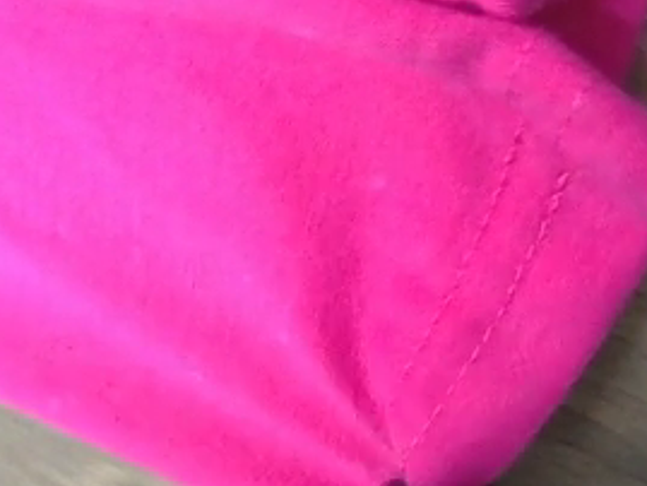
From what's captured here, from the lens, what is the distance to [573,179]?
0.111 m

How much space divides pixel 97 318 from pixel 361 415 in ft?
0.163

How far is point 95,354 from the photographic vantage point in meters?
0.169

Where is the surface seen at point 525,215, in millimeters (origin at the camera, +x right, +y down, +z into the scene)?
(25, -3, 117)

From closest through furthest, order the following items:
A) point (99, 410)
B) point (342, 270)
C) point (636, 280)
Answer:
1. point (636, 280)
2. point (342, 270)
3. point (99, 410)

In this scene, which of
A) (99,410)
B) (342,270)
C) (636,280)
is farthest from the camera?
(99,410)

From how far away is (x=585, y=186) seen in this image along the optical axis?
11.1cm

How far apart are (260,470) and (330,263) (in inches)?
1.78

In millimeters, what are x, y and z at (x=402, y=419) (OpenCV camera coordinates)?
(12, 26, 138)

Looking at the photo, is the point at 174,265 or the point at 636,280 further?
the point at 174,265

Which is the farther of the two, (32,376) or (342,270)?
(32,376)

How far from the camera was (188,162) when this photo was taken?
14.1 centimetres

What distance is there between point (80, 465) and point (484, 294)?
0.342ft

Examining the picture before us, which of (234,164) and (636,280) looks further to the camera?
(234,164)

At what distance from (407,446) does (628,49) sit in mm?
66

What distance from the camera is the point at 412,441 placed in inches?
5.42

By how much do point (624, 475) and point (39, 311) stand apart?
102mm

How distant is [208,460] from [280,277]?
0.145ft

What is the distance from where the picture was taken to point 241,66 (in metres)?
0.129

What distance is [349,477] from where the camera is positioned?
15.1cm

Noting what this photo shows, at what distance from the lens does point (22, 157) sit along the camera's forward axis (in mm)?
157

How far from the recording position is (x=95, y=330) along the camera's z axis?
16.6cm

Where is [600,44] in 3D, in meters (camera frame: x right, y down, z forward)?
(0.030, -0.022, 0.104)
